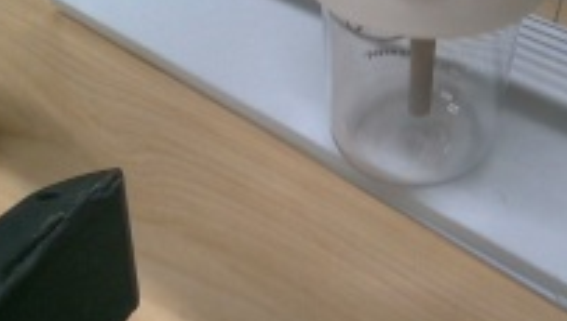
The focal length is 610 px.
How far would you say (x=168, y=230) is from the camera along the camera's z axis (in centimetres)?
26.7

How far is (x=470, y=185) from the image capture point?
0.811 feet

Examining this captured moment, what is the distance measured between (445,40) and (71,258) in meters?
0.137

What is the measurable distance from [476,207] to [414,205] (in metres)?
0.025

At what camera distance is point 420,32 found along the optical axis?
0.173 m

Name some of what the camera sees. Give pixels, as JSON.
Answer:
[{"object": "clear lidded jar", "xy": [423, 15]}]

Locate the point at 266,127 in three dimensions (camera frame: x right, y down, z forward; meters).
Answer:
(-0.007, -0.016, 0.297)

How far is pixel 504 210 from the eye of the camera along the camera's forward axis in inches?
9.30

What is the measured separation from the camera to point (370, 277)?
0.239m

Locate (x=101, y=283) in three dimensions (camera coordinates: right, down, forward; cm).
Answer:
(-2.2, 1.5, 7.8)

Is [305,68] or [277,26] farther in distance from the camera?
[277,26]

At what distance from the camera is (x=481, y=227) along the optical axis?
0.761 ft

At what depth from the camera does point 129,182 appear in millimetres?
288

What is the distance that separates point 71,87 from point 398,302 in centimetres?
21.1

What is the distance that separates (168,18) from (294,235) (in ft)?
0.524

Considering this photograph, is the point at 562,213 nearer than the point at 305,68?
Yes

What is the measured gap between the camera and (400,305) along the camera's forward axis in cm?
23.0

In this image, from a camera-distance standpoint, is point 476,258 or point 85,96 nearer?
point 476,258
